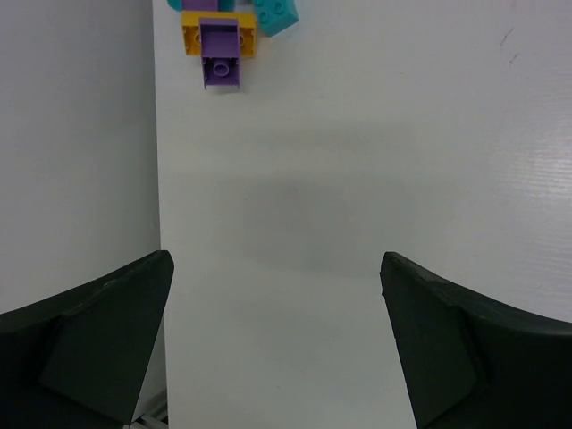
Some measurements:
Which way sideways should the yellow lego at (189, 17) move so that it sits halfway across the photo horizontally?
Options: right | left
right
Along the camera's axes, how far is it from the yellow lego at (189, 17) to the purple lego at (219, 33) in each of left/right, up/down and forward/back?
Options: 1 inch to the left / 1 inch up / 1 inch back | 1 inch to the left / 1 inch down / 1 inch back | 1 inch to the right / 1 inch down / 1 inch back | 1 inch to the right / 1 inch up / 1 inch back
1 inch to the right / 1 inch down / 1 inch back
